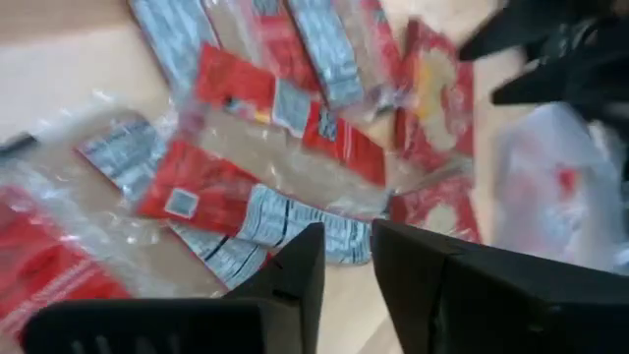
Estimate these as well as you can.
How far back from the lens is pixel [130, 184]? 16.8 cm
What distance is pixel [181, 274] from the camera at? 17.9 cm
Range to pixel [426, 206]? 28.7 cm
what depth is pixel [21, 263] at 14.0 cm
Which of pixel [416, 14] and pixel [266, 102] is at the greater distance from the camera? pixel [416, 14]
What's the z-distance of pixel [122, 272] from the camera? 16.3 cm
